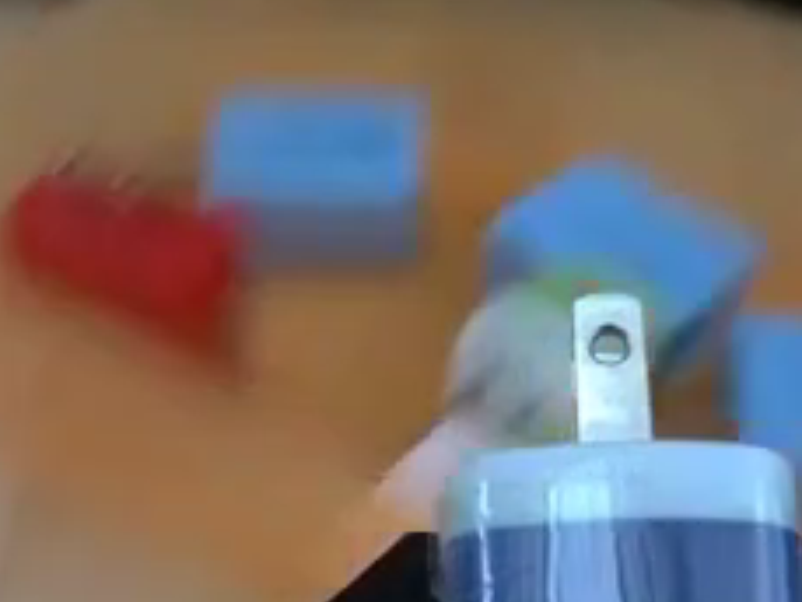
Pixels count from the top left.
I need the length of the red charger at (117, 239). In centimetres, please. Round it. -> About 5 centimetres
